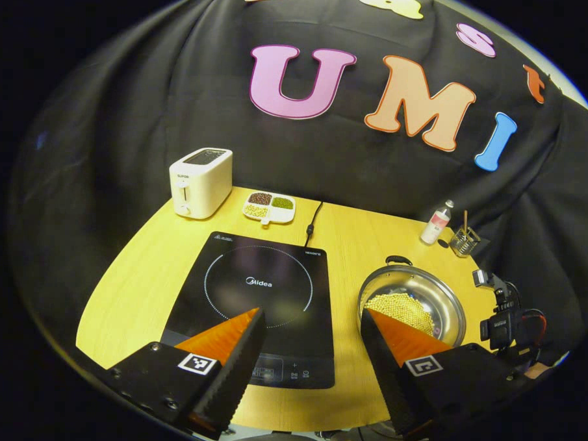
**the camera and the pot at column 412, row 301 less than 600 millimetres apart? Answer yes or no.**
yes

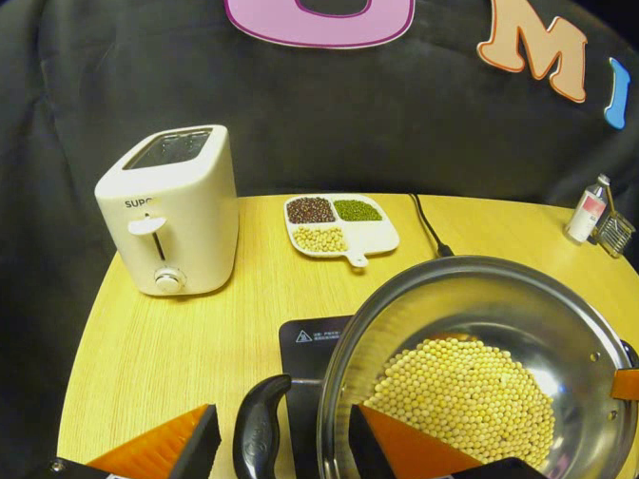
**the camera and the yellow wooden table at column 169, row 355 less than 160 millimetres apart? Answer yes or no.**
no

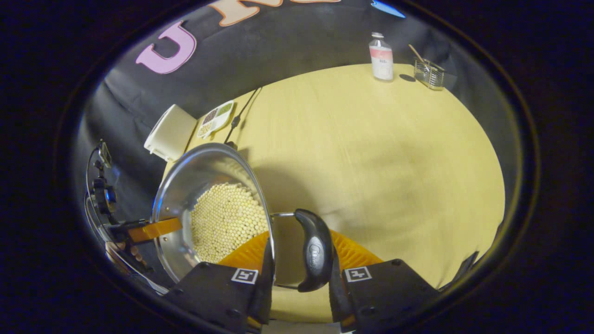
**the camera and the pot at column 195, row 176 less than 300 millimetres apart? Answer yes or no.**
yes

